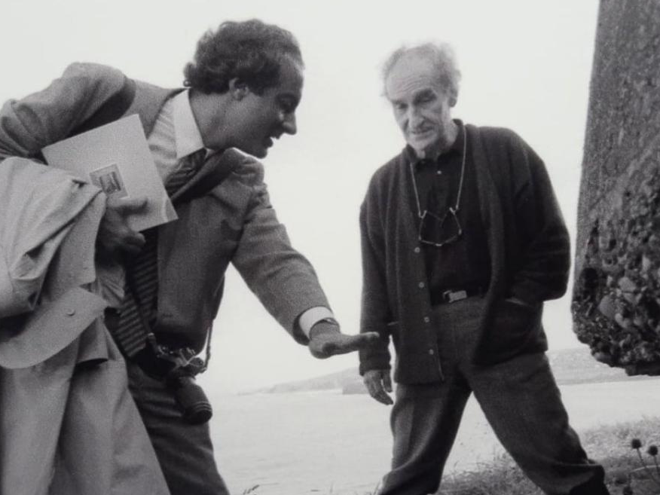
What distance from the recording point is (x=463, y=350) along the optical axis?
2189 mm

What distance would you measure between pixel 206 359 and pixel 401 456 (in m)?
0.72

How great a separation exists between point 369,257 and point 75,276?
3.56 ft

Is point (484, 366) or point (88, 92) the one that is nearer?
point (88, 92)

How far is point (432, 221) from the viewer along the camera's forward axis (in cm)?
229

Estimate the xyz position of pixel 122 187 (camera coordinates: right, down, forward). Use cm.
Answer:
(-41, -12, 169)

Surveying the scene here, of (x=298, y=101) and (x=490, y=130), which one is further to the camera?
(x=490, y=130)

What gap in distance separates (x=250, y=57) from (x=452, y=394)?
103cm

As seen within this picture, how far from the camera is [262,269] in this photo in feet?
6.37

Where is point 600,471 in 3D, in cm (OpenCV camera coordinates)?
(67, 55, 209)

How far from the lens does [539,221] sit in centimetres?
222

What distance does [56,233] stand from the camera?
1.48m

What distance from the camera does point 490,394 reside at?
2.16 metres

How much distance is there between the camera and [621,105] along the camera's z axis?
1535 mm

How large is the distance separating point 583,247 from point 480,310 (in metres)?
0.61

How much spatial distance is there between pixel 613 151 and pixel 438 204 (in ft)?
2.52

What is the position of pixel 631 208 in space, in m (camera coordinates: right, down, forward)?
(0.50, -0.07, 1.42)

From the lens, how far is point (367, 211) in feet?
8.04

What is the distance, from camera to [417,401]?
2.28 m

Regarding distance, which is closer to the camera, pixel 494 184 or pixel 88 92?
pixel 88 92

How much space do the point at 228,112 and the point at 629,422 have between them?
319 centimetres
